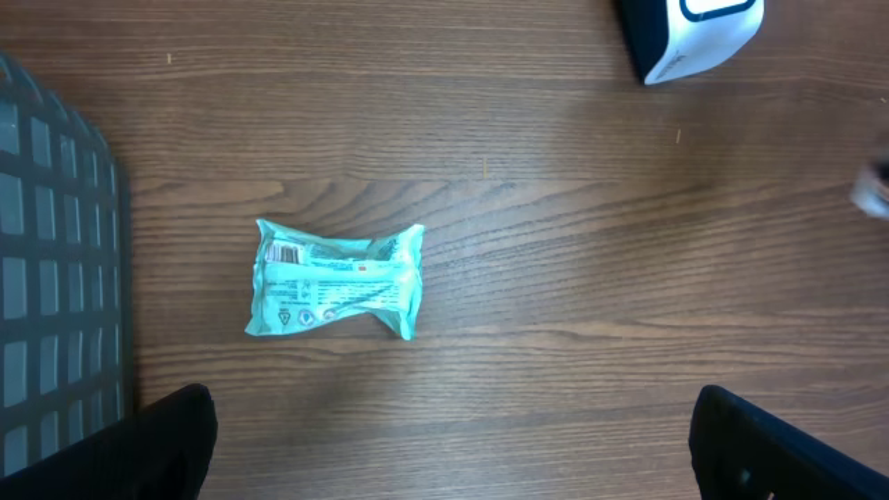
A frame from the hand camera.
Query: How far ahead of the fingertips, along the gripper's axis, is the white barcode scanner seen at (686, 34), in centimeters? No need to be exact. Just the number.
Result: 32
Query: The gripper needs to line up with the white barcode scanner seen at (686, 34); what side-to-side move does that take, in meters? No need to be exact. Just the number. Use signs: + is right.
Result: 0.19
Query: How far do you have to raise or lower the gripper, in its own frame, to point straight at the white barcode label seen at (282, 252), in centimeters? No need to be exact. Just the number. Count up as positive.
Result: -7
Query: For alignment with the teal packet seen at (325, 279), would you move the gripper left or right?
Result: left
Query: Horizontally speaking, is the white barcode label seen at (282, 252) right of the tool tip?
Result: nope
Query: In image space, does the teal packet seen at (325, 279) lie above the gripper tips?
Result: yep
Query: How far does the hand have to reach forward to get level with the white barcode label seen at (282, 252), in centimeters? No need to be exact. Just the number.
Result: 22
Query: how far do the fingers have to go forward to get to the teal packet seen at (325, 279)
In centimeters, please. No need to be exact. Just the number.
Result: 21
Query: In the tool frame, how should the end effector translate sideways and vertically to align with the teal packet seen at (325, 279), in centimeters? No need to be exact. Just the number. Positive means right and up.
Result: (-9, -9)
